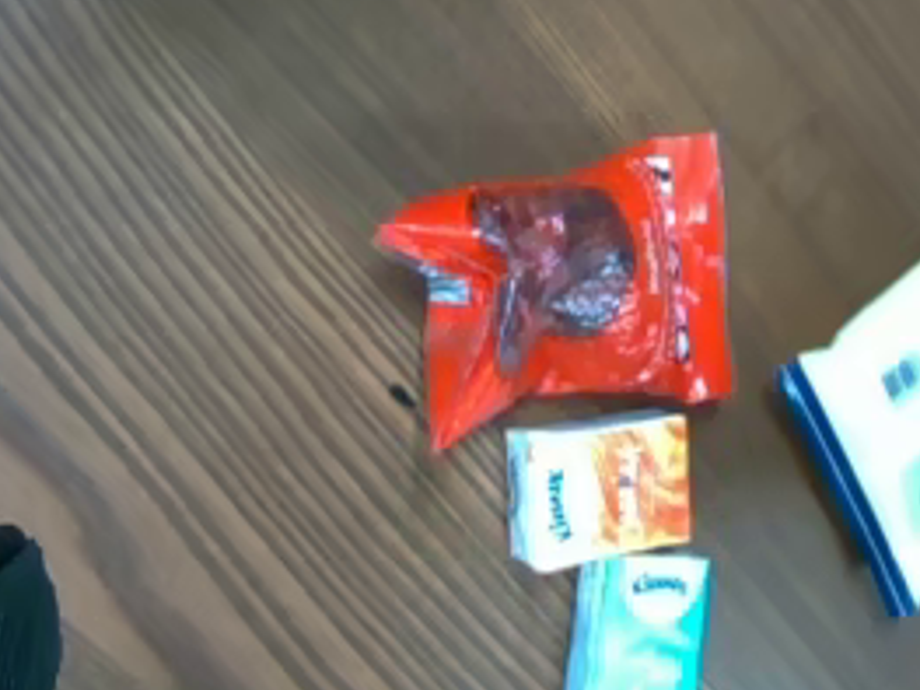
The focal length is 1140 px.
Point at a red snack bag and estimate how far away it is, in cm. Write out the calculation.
Location: (575, 264)
Edges: (545, 179), (582, 390)
Apparent span = sqrt((582 - 545)^2 + (390 - 179)^2) = 214 px
Physical span ≈ 8.4 cm
Depth = focal length * physical span / apparent span = 1140 * 8.4 / 214 = 44.7 cm
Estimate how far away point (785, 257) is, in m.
0.538
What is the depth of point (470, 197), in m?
0.418
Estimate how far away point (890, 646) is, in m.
0.548
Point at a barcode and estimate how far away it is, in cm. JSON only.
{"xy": [911, 373], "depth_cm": 55.1}
